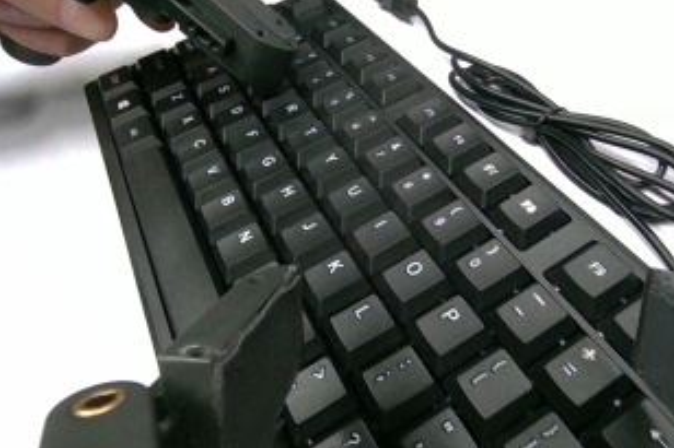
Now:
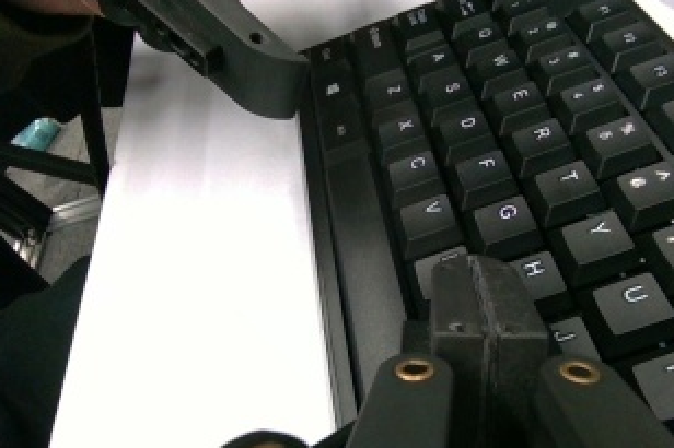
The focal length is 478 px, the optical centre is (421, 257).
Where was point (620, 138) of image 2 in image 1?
[346, 103]
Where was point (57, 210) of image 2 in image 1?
out of view
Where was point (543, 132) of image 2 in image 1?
[294, 108]
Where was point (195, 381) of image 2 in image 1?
[16, 354]
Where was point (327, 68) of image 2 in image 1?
[117, 89]
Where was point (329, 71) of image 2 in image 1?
[119, 91]
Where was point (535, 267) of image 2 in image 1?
[290, 192]
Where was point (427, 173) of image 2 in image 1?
[208, 149]
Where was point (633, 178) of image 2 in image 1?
[354, 125]
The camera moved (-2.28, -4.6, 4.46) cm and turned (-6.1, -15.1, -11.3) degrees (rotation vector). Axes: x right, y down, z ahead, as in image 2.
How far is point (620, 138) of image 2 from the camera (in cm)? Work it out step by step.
Same point in image 1: (346, 103)
Lens distortion: small
With the camera's turn undone = (346, 103) rotated by (6.1, 15.1, 11.3) degrees = (510, 45)
Disparity in x = 510 - 620 = -110 px
Pixels from centre = 510 - 421 = 89 px
Depth = (focal length * move right - pixels from centre * move ahead) / disparity = (478 * (-2.28) - 89 * 4.46) / (-110) = (-1089.84 - 396.94) / (-110) = -1486.78 / (-110) = 13.5 cm
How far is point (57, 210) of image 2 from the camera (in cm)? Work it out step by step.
Same point in image 1: out of view, so can't triangulate
Depth ≈ 122.5 cm
